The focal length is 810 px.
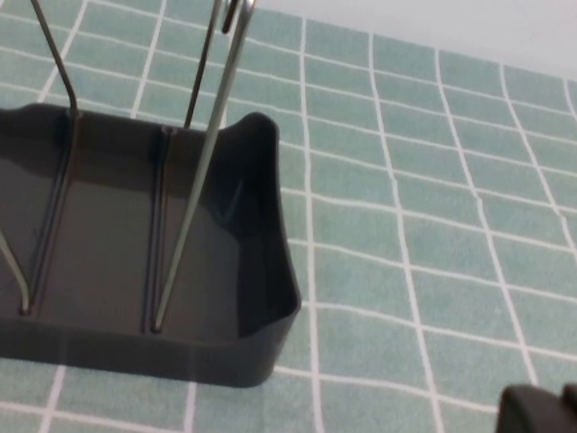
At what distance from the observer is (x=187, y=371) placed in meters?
0.402

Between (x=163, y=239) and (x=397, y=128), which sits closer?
(x=163, y=239)

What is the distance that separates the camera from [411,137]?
25.07 inches

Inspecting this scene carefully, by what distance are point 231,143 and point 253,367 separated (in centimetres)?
15.9

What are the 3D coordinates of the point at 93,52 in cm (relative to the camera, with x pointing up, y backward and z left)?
(12.3, -59.8, 14.5)

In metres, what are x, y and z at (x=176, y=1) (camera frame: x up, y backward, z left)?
(0.183, -0.689, 0.096)

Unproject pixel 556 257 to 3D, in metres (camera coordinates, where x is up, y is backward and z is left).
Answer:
(-0.029, -0.579, -0.185)

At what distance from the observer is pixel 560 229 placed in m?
0.605

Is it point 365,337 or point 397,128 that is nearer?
point 365,337

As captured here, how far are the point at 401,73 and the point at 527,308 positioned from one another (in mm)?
259

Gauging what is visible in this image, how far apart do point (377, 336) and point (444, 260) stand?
0.095 meters

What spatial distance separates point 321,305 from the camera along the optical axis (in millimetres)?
475

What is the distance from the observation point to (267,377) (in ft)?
1.371

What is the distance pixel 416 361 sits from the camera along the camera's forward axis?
46.6 cm

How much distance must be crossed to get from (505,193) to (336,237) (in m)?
0.165

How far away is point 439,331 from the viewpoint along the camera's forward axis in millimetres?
491

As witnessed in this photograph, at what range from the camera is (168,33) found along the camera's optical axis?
2.130 ft

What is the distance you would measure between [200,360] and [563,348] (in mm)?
241

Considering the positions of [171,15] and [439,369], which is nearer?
[439,369]

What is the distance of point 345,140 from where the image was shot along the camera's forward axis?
60.7cm

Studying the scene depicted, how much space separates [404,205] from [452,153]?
9.0 cm
